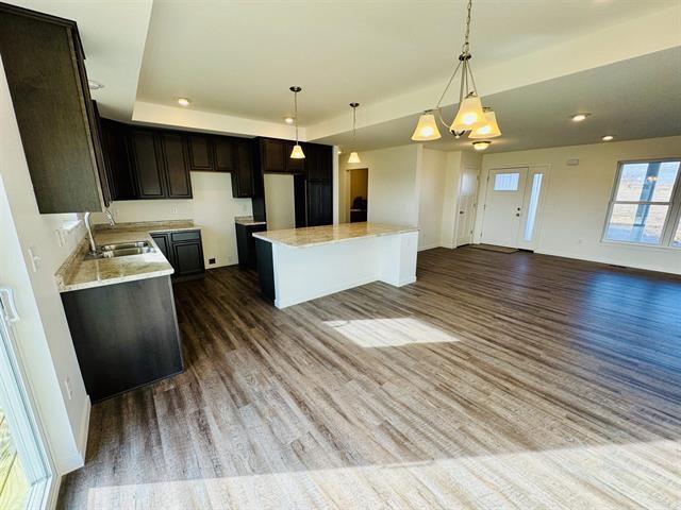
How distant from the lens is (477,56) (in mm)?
2584

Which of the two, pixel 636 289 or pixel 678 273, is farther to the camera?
pixel 678 273

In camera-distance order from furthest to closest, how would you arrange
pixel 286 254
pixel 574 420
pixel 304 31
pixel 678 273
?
1. pixel 678 273
2. pixel 286 254
3. pixel 304 31
4. pixel 574 420

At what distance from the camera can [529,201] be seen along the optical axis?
21.9ft

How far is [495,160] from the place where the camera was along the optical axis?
7188 millimetres

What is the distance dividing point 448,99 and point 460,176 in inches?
166

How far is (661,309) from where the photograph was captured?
3.52 metres

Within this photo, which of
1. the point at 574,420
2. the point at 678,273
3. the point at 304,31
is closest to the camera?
the point at 574,420

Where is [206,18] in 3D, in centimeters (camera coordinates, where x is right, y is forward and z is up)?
(-97, 201, 172)

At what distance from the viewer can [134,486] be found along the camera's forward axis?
4.67 feet

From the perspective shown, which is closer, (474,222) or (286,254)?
(286,254)

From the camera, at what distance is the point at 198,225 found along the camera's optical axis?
5.00 m

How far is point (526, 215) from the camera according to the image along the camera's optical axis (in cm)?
678

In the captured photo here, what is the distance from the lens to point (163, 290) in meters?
2.13

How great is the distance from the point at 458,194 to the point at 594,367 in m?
5.35

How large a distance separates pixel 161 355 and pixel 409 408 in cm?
193

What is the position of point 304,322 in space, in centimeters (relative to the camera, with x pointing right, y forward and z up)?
(-41, 317, -77)

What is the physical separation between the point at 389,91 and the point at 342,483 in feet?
12.6

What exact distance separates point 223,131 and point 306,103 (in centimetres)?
152

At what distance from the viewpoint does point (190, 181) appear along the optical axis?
15.4 feet

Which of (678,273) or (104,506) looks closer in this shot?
(104,506)

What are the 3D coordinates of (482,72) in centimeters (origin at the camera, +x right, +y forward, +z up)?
(145, 283, 186)

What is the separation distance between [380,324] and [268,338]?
1.23 metres
